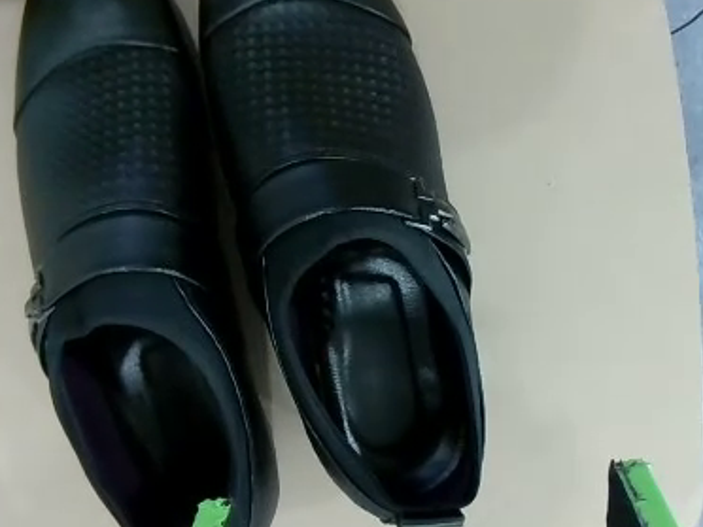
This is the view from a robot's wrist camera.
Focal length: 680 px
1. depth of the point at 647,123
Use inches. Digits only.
12.5
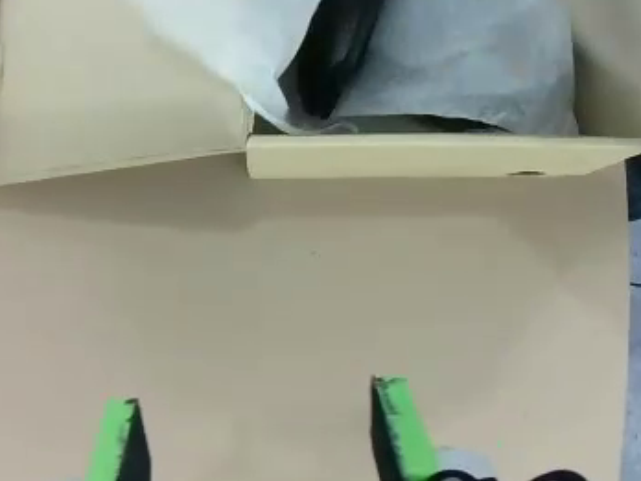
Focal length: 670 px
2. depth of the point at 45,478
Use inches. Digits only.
15.7
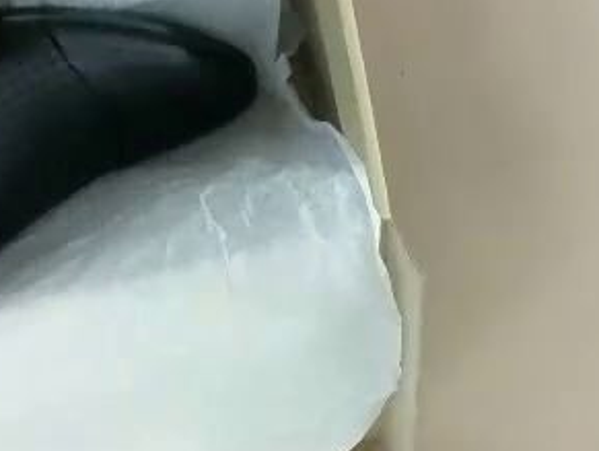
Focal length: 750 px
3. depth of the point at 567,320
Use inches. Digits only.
17.7
